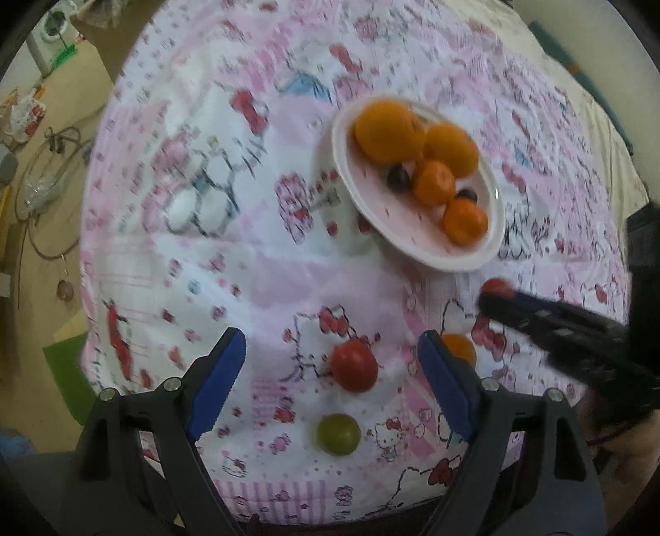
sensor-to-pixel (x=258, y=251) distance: 16.7 cm
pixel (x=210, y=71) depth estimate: 16.6 cm
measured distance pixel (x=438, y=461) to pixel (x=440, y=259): 18.0 cm
